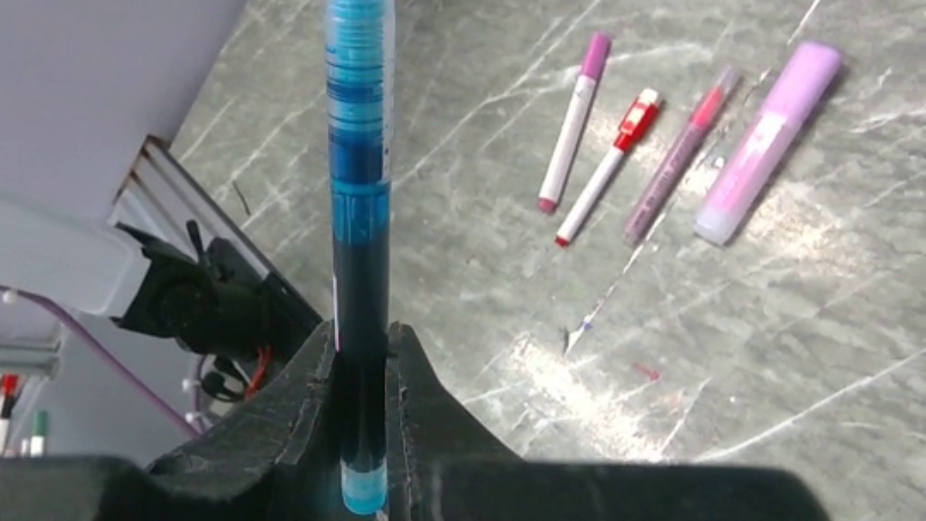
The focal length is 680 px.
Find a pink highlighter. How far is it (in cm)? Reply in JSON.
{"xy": [813, 66], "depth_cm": 35.9}
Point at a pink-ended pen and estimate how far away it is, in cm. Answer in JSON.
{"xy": [595, 57], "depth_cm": 45.0}
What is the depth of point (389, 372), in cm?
11.0
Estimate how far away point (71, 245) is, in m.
0.45
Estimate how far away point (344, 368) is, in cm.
12.0
